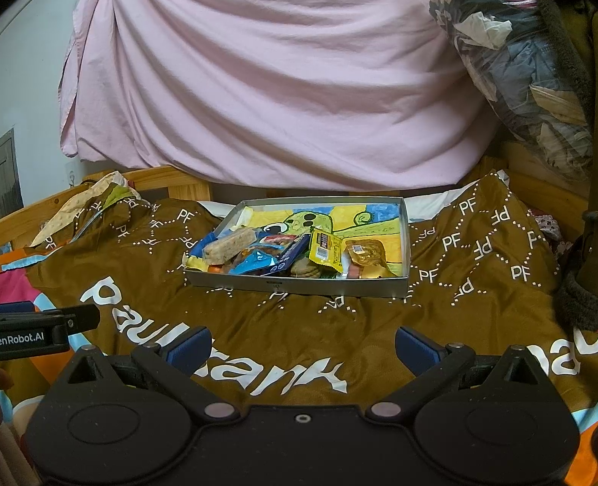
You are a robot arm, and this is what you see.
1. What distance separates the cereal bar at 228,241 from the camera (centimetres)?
~43.4 centimetres
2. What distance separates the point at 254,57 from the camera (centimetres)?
~52.4 centimetres
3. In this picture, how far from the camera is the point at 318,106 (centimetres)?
~57.2 centimetres
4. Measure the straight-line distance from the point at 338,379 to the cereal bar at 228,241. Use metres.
~0.282 metres
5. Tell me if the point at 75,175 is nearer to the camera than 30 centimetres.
no
